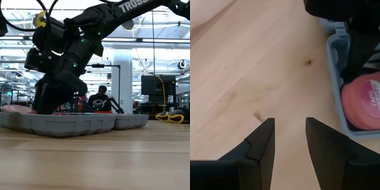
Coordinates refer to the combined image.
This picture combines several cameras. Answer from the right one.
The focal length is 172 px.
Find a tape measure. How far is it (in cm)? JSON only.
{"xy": [369, 103], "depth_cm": 18.3}
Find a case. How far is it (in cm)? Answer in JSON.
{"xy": [335, 68], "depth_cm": 20.9}
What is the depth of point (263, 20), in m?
0.239
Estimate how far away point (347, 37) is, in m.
0.213
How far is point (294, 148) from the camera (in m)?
0.204
